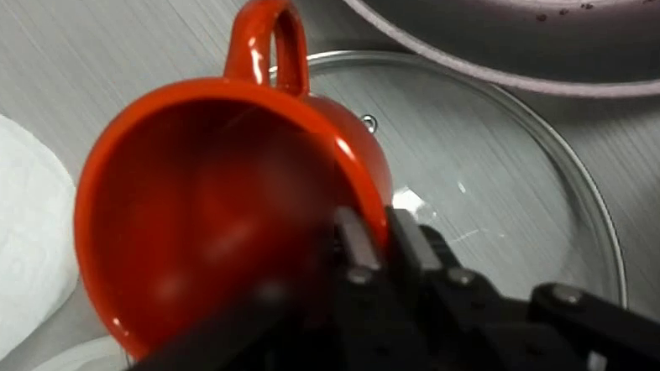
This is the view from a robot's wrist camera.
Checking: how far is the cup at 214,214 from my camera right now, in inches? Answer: 9 inches.
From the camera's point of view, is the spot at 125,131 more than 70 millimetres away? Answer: Yes.
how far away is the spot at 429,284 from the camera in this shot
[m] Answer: 0.13 metres.
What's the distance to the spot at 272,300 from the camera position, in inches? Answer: 5 inches.
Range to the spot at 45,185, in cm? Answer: 33 centimetres.
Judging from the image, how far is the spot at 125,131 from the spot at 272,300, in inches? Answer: 3 inches.
